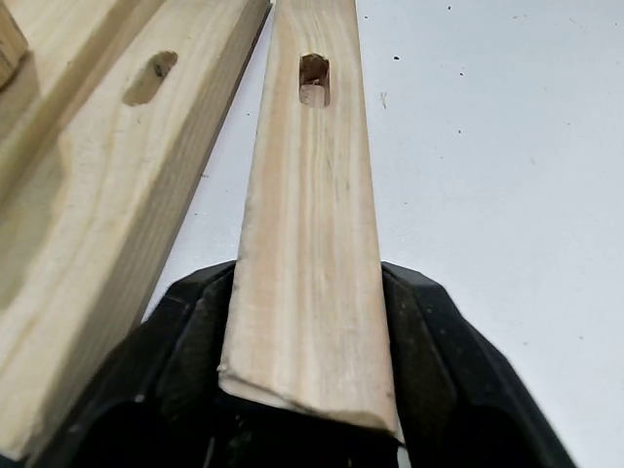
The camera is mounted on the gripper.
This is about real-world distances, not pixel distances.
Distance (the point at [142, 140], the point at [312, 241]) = 2.6 inches
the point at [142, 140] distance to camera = 3.8 inches
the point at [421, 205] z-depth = 4.3 inches
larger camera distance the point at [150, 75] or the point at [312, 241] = the point at [150, 75]
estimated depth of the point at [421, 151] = 4.7 inches
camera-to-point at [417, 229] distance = 4.1 inches
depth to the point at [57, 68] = 4.2 inches
